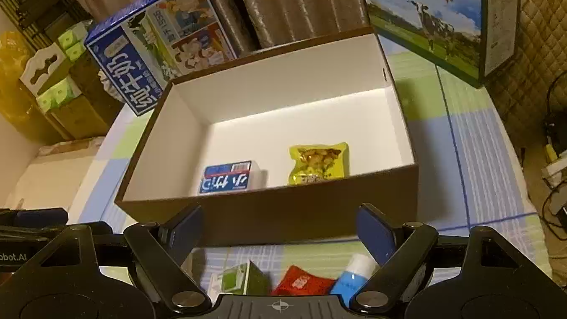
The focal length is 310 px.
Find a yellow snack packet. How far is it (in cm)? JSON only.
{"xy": [316, 162], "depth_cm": 41.3}
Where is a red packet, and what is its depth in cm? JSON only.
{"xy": [297, 283], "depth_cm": 30.3}
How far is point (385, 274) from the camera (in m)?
0.07
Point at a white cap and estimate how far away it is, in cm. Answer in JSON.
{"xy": [360, 264], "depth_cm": 29.3}
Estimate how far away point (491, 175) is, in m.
0.32
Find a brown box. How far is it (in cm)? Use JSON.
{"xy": [328, 90], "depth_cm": 49.8}
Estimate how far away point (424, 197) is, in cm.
34.3
